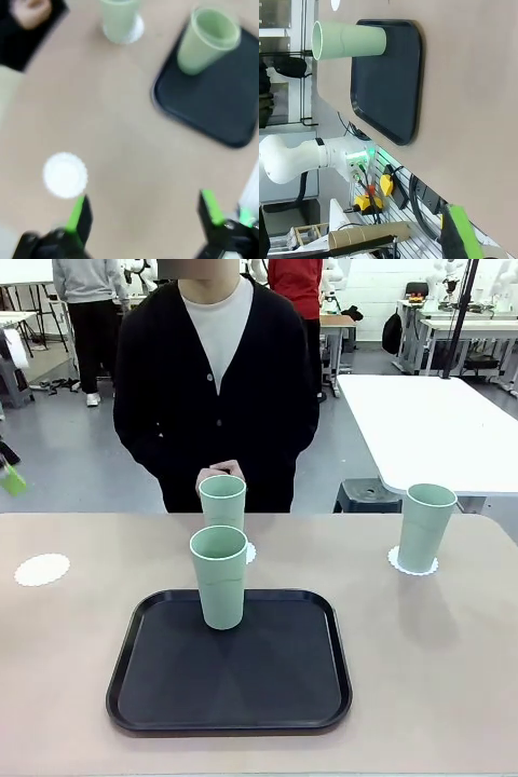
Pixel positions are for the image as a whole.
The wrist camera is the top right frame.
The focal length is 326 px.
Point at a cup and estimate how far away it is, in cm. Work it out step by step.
Position in the image: (349, 41)
Edge pixels: (312, 41), (385, 41)
Size in the image = 385 - 312 = 73 px
Real size: about 16.8 cm
Distance from the camera = focal length * real size / size in the image = 326 * 16.8 / 73 = 75.0 cm
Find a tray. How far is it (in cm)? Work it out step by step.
Position in the image: (387, 83)
Edge pixels: (382, 132), (391, 20)
Size in the image = sqrt((391 - 382)^2 + (132 - 20)^2) = 112 px
Real size: about 26.3 cm
Distance from the camera = focal length * real size / size in the image = 326 * 26.3 / 112 = 76.6 cm
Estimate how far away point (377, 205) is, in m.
1.143
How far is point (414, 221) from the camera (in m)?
0.948
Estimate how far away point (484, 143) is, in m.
0.466
